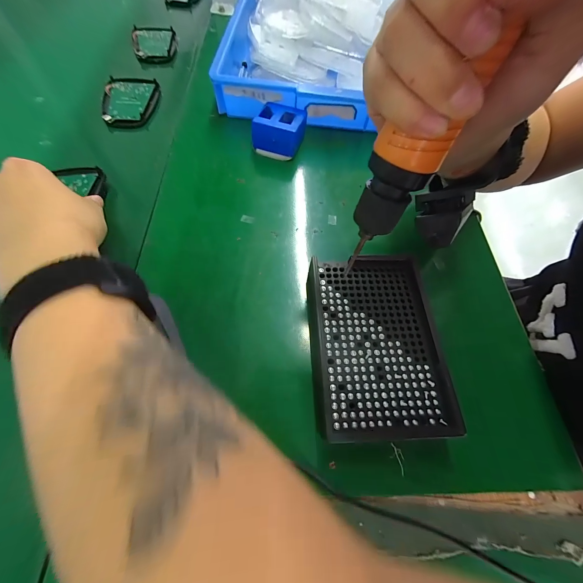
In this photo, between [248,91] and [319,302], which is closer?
[319,302]

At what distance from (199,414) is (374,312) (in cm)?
16.2

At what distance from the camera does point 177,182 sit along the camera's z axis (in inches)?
10.74

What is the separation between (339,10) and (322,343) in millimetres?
468

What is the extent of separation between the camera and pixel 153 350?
97mm

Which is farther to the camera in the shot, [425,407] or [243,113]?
[243,113]

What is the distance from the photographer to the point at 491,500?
17.0 centimetres

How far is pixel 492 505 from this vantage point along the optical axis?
168mm

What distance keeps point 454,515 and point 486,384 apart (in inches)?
6.50

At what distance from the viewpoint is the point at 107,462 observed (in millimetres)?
65

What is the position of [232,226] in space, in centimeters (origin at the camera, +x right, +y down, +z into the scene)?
(-5.8, -6.4, 25.4)

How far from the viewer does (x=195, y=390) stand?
0.088 m

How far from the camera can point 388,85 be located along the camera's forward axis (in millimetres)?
105

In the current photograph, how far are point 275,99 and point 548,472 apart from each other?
0.445 m

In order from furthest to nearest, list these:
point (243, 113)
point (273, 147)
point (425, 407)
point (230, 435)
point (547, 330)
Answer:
point (243, 113), point (273, 147), point (547, 330), point (425, 407), point (230, 435)

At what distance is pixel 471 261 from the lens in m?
0.319

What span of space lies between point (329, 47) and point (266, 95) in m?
0.160

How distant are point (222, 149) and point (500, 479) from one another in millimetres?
419

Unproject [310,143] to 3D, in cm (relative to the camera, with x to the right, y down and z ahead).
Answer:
(2.5, -19.6, 34.2)

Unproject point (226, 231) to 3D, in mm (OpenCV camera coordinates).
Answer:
(-63, -59, 251)

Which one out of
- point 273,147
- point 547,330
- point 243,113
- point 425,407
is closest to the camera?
point 425,407

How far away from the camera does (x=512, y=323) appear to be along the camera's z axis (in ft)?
0.958

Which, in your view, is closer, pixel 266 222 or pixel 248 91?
pixel 266 222
